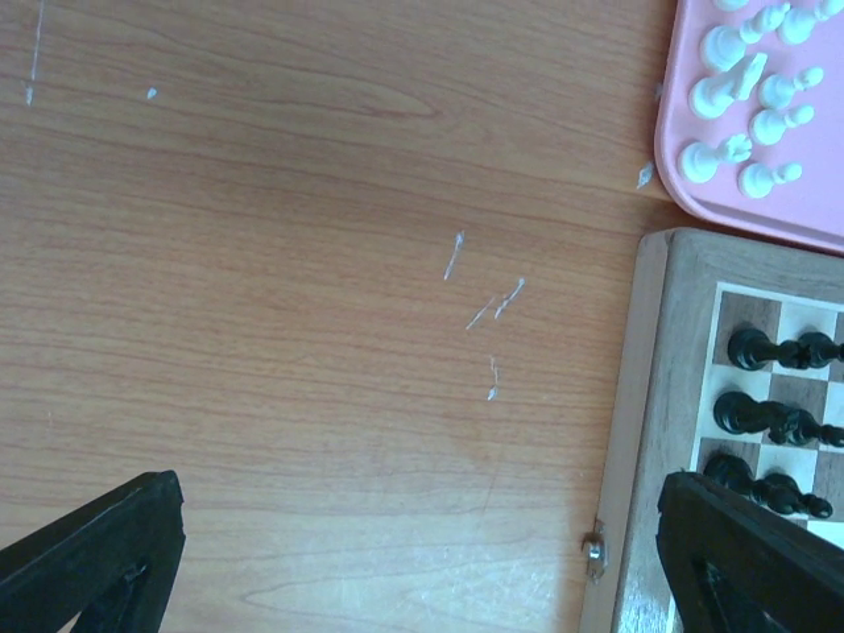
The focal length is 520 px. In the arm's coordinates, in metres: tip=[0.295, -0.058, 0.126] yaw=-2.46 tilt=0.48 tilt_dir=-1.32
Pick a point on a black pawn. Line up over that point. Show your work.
Black pawn: at (752, 350)
Spot straight below the gripper: (359, 404)
Error right in the image ≈ 0.154 m
Error up in the image ≈ 0.023 m
Image right, in the arm's axes = (cos(yaw), sin(yaw)) = (cos(-2.46), sin(-2.46)) = (-0.777, -0.630)
Image up, in the arm's axes = (-sin(yaw), cos(yaw)) = (0.630, -0.777)
Move = error right · image right + error up · image up = 0.154 · (-0.777, -0.630) + 0.023 · (0.630, -0.777) = (-0.105, -0.115) m
New position = tip + move = (0.295, -0.058) + (-0.105, -0.115) = (0.190, -0.173) m
Length of the move = √((-0.105)² + (-0.115)²) = 0.156 m
Lined up to begin with (within 0.02 m)? 0.156 ≥ 0.02, so no
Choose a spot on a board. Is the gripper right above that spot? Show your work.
Board: at (704, 284)
Spot straight below the gripper: (359, 404)
Error right in the image ≈ 0.138 m
Error up in the image ≈ 0.049 m
Image right, in the arm's axes = (cos(yaw), sin(yaw)) = (cos(-2.46), sin(-2.46)) = (-0.777, -0.630)
Image up, in the arm's axes = (-sin(yaw), cos(yaw)) = (0.630, -0.777)
Move = error right · image right + error up · image up = 0.138 · (-0.777, -0.630) + 0.049 · (0.630, -0.777) = (-0.076, -0.125) m
New position = tip + move = (0.295, -0.058) + (-0.076, -0.125) = (0.219, -0.183) m
Length of the move = √((-0.076)² + (-0.125)²) = 0.146 m
Lined up (within 0.02 m)? 0.146 ≥ 0.02, so no
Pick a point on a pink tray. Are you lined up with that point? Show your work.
Pink tray: at (801, 211)
Spot straight below the gripper: (359, 404)
Error right in the image ≈ 0.209 m
Error up in the image ≈ 0.086 m
Image right, in the arm's axes = (cos(yaw), sin(yaw)) = (cos(-2.46), sin(-2.46)) = (-0.777, -0.630)
Image up, in the arm's axes = (-sin(yaw), cos(yaw)) = (0.630, -0.777)
Move = error right · image right + error up · image up = 0.209 · (-0.777, -0.630) + 0.086 · (0.630, -0.777) = (-0.108, -0.198) m
New position = tip + move = (0.295, -0.058) + (-0.108, -0.198) = (0.187, -0.256) m
Length of the move = √((-0.108)² + (-0.198)²) = 0.226 m
Lined up (within 0.02 m)? 0.226 ≥ 0.02, so no
